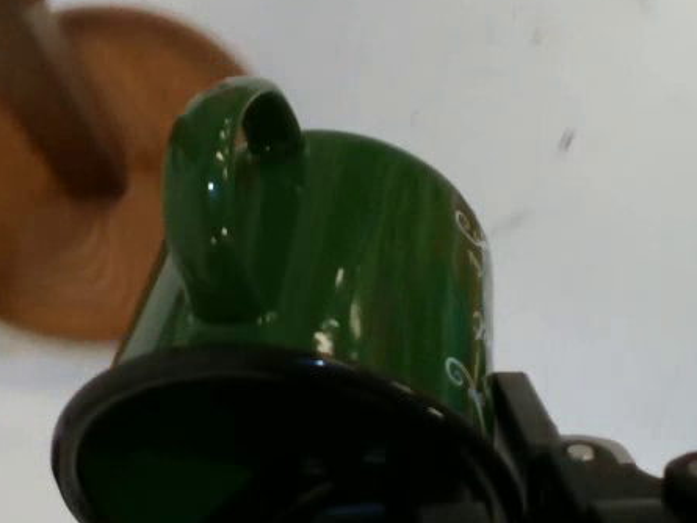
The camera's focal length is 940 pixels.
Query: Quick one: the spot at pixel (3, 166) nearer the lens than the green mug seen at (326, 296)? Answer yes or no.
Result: No.
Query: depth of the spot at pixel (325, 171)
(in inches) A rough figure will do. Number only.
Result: 7
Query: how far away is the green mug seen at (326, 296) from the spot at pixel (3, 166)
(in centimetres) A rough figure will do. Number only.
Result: 27
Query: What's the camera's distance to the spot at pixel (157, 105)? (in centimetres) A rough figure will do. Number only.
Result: 39
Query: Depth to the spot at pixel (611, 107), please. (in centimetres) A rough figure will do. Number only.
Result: 39
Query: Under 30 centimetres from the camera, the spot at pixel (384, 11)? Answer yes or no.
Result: No.
